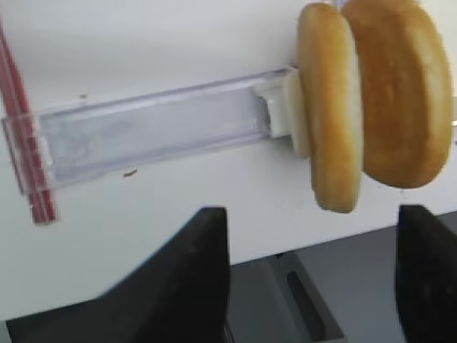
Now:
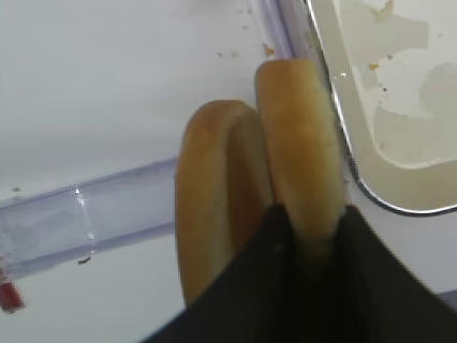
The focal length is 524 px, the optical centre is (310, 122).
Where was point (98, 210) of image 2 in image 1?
[156, 122]
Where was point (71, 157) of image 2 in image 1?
[143, 68]
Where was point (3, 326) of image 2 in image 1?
[30, 240]
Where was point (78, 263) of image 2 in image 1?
[124, 175]
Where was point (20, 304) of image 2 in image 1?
[55, 217]
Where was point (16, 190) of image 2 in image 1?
[83, 97]
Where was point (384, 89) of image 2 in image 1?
hidden
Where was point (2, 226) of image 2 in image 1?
[60, 131]
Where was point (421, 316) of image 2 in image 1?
on the gripper
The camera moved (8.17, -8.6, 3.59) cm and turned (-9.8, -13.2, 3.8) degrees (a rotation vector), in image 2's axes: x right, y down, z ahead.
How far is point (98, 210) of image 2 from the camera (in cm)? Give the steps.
Match in image 1: (156, 122)
Lens distortion: small
Corrected for the turn = (156, 122) rotated by (9.8, 13.2, -3.8) degrees = (277, 39)
Disparity in x = 277 - 98 = 179 px
Pixels from centre = 277 - 310 = -33 px
Depth = (focal length × move right - pixels from centre × move ahead) / disparity = (524 × 8.17 - (-33) × 3.59) / 179 = (4281.08 - (-118.47)) / 179 = 4399.55 / 179 = 24.6 cm
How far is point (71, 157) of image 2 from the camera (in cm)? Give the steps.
Match in image 1: (143, 68)
Lens distortion: small
Corrected for the turn = (143, 68) rotated by (9.8, 13.2, -3.8) degrees = (260, -13)
Disparity in x = 260 - 71 = 189 px
Pixels from centre = 260 - 310 = -50 px
Depth = (focal length × move right - pixels from centre × move ahead) / disparity = (524 × 8.17 - (-50) × 3.59) / 189 = (4281.08 - (-179.5)) / 189 = 4460.58 / 189 = 23.6 cm
